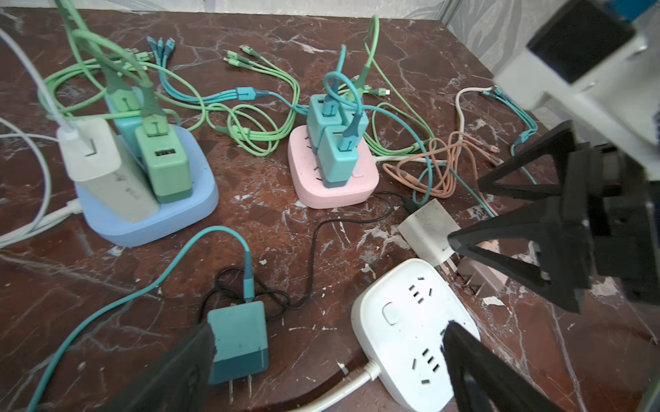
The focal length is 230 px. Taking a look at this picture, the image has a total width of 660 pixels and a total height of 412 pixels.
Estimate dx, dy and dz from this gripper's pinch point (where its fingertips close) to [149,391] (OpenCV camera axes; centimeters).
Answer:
(-4.8, -0.3, -3.1)

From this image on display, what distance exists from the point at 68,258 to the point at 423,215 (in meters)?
0.330

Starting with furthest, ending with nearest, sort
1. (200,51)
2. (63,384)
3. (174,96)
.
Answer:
1. (200,51)
2. (174,96)
3. (63,384)

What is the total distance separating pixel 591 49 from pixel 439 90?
1.265ft

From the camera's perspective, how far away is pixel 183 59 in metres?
0.326

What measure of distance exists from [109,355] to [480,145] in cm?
52.5

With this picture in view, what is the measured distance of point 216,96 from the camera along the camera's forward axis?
294mm

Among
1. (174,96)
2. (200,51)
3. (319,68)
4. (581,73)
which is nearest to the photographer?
(581,73)

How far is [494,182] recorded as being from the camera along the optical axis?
22.5 centimetres

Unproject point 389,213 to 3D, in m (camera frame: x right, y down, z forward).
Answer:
(0.077, 0.010, 0.290)

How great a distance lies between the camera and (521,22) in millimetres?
528

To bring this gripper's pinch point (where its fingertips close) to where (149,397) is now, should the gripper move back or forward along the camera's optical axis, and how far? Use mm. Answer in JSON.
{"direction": "back", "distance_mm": 31}

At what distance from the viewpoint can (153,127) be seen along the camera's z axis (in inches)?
6.59

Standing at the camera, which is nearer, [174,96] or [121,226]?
[121,226]

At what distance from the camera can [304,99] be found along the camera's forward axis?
0.349 m

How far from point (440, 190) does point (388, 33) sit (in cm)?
39.5

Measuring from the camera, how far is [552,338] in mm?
262

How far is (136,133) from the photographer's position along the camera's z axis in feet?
0.552

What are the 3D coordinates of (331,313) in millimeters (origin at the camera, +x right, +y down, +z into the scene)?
(3, 96, 219)

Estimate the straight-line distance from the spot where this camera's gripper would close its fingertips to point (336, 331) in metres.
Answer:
0.132

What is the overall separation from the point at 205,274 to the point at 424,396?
0.667 feet

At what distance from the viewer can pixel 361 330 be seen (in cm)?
19.7

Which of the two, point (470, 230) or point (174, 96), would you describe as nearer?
point (470, 230)

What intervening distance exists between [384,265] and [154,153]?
0.227m

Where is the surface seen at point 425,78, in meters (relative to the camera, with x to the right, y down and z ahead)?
(0.195, -0.237, 0.465)

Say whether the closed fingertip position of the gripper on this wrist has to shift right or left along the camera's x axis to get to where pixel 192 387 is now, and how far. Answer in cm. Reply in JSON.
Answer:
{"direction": "left", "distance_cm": 4.8}

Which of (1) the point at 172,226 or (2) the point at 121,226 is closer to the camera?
(2) the point at 121,226
